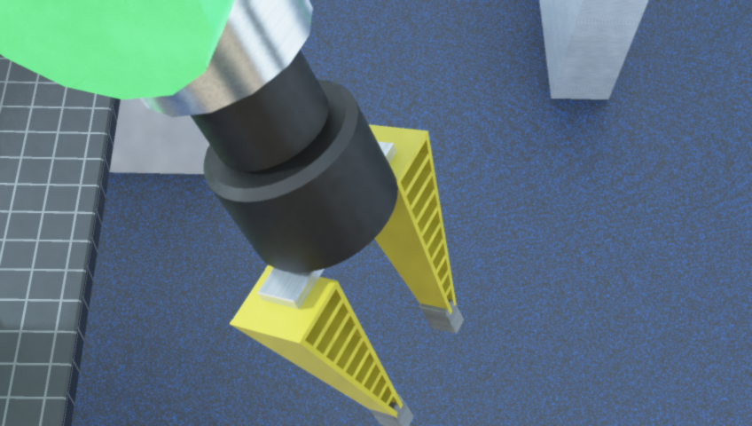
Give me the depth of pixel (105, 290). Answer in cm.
Around 171.7 cm
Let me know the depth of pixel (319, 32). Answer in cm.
Around 203.1 cm
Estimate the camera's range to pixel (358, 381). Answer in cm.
Around 45.9 cm
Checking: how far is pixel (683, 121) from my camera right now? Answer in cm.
Around 195.9 cm
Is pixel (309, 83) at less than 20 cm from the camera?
Nope
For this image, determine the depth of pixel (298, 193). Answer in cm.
Around 38.4 cm
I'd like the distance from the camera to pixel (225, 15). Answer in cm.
Around 31.9 cm
